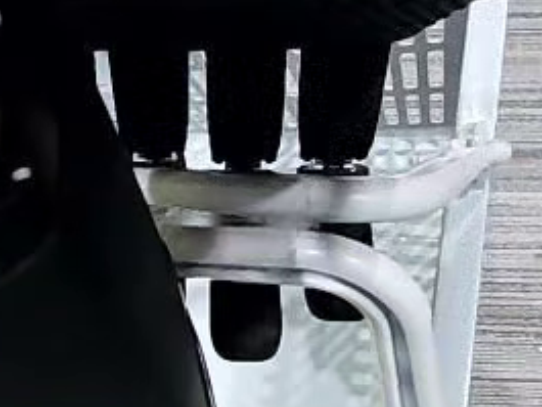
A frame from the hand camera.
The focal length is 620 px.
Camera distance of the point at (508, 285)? approximately 66.5 centimetres
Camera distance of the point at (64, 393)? approximately 7.1 centimetres
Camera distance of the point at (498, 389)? approximately 60.9 centimetres
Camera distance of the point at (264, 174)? approximately 10.9 centimetres
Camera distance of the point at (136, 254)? approximately 6.9 centimetres
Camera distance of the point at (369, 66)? approximately 10.3 centimetres
